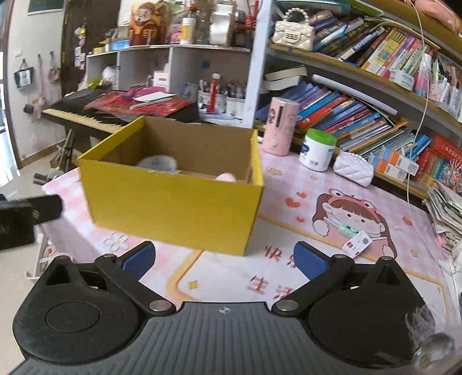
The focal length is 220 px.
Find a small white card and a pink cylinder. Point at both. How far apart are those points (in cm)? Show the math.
Small white card: pixel (357, 244), depth ≈ 31.1 cm
Pink cylinder: pixel (281, 127), depth ≈ 57.4 cm
Offset across the image ≈ 27.9 cm
Depth offset = 57.4 - 31.1 = 26.3 cm
Straight-line distance = √(offset across the image² + depth offset²) = √(27.9² + 26.3²) = 38.3 cm
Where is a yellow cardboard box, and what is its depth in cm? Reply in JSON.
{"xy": [176, 208], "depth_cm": 25.8}
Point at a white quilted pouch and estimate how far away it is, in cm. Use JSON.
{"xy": [354, 169], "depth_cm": 52.8}
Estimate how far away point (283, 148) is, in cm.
61.0
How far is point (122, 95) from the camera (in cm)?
78.9
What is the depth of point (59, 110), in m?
0.842
